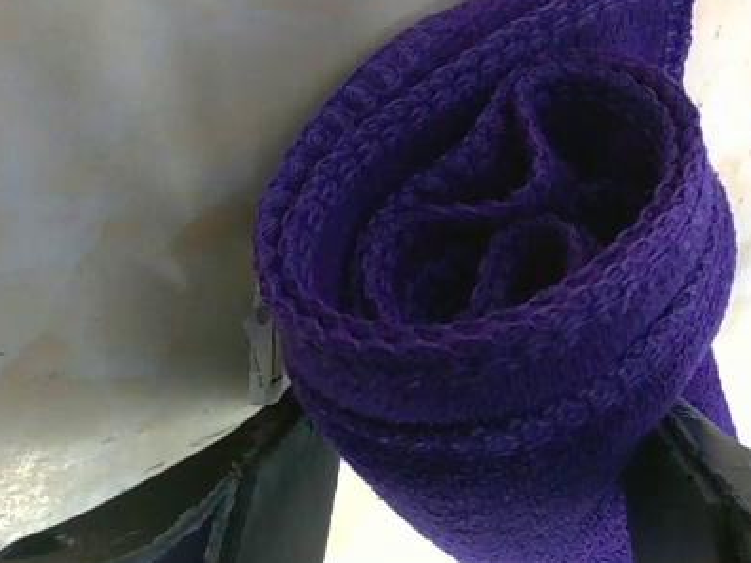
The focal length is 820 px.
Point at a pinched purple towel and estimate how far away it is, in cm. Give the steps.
Position in the image: (497, 231)
Edge pixels: (288, 363), (729, 289)
Apparent size = √((729 − 288)² + (363 − 289)²) = 447 px
Real size ≈ 6.2 cm
Depth = focal length × real size ÷ apparent size = 820 × 6.2 ÷ 447 = 11.4 cm
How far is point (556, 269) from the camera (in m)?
0.12
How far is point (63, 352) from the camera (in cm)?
11.1
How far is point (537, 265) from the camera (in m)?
0.12
